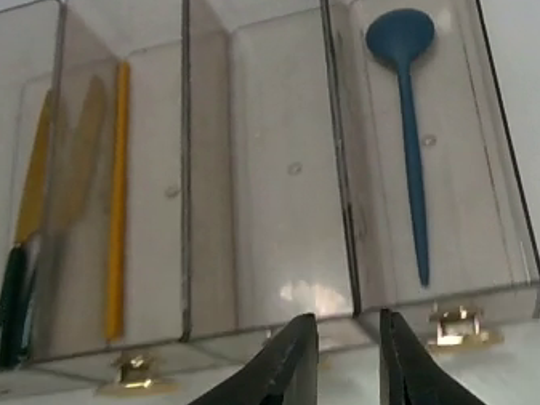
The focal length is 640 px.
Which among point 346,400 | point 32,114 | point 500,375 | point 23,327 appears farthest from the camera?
point 32,114

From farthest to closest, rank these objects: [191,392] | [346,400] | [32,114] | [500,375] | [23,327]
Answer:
[32,114]
[23,327]
[191,392]
[346,400]
[500,375]

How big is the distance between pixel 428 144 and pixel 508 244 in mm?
73

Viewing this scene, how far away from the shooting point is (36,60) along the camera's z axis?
0.453 meters

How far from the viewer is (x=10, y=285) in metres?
0.397

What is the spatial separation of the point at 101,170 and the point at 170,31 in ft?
0.341

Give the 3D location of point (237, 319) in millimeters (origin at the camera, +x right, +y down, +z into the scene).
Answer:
(-16, 63, 345)

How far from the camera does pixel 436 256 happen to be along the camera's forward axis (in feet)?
1.049

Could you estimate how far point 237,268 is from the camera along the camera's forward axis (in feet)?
1.174

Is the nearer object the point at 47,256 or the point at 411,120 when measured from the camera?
the point at 411,120

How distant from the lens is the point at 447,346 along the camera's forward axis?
0.898 ft

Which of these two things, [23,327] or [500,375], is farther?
[23,327]

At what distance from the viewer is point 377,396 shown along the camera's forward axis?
12.01 inches

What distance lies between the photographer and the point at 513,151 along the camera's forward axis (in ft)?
1.028

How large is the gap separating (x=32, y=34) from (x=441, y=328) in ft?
1.042

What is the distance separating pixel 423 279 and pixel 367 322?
6.2cm

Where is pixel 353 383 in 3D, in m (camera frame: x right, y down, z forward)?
(0.042, 0.091, 0.312)

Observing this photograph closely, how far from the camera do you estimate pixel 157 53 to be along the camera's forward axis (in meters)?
0.442

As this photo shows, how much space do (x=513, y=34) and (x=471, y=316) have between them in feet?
0.603

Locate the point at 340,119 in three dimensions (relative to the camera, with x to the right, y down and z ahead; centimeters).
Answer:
(3.7, -4.3, 32.8)

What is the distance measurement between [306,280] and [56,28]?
206mm

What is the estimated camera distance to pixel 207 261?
32.2cm

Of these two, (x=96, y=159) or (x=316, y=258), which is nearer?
(x=316, y=258)
